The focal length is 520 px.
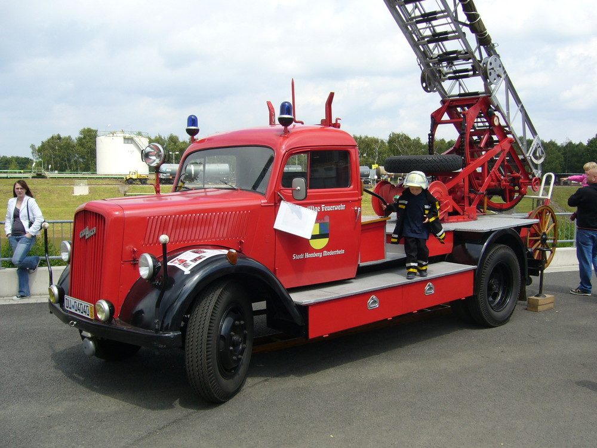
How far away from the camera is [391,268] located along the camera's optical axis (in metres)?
6.36

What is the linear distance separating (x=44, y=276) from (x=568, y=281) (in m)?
9.04

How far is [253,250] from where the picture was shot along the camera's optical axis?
4.69 metres

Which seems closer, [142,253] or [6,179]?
[142,253]

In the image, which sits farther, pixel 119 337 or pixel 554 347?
pixel 554 347

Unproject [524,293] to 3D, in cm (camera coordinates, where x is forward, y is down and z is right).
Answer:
(725, 97, 314)

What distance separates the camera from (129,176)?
5669cm

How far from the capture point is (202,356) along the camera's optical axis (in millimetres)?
3939

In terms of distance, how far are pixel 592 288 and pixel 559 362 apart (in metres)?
4.37

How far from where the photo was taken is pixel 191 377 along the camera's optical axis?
397 cm

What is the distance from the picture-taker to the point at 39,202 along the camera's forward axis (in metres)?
28.8

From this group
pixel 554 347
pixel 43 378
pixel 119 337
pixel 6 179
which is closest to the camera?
pixel 119 337

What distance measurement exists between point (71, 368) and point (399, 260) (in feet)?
12.4

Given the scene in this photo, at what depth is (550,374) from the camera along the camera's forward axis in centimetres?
491

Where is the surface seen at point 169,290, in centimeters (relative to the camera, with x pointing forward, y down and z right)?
(390, 50, -96)

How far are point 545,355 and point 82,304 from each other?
4563 millimetres

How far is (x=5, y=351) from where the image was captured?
18.0 feet

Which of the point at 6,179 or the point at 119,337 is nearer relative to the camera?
the point at 119,337

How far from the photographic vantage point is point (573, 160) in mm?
79375

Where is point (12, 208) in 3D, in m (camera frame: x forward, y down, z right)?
(7.68, -0.22, -4.21)

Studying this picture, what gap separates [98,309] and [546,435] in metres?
3.41

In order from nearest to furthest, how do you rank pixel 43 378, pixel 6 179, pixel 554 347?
1. pixel 43 378
2. pixel 554 347
3. pixel 6 179

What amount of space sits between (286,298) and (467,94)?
5.79m
